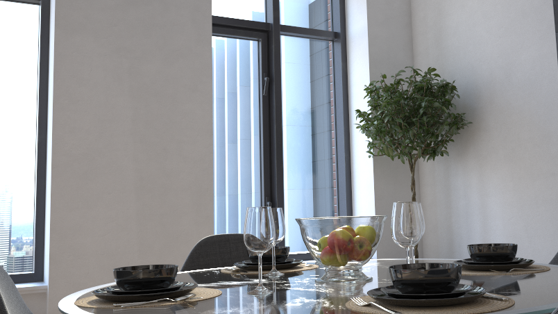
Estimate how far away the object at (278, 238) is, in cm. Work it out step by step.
Edge pixels: (277, 208), (276, 279)
Real size ~ 23.8 cm
Size in the image = sqrt((277 - 276)**2 + (279 - 208)**2) = 71 px
Focal length ~ 620 px
Depth = focal length * real size / size in the image = 620 * 23.8 / 71 = 207.8 cm
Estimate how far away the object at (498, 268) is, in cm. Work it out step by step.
Edge pixels: (461, 267), (547, 267)
Real size ~ 27.8 cm
Size in the image = 547 - 461 = 86 px
Depth = focal length * real size / size in the image = 620 * 27.8 / 86 = 200.4 cm
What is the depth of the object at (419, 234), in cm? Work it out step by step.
Edge pixels: (420, 203), (417, 258)
Real size ~ 17.7 cm
Size in the image = sqrt((420 - 417)**2 + (258 - 203)**2) = 55 px
Depth = focal length * real size / size in the image = 620 * 17.7 / 55 = 199.5 cm
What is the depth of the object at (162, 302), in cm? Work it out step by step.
Edge pixels: (75, 303), (220, 294)
Real size ~ 37.5 cm
Size in the image = sqrt((220 - 75)**2 + (303 - 294)**2) = 145 px
Depth = focal length * real size / size in the image = 620 * 37.5 / 145 = 160.3 cm
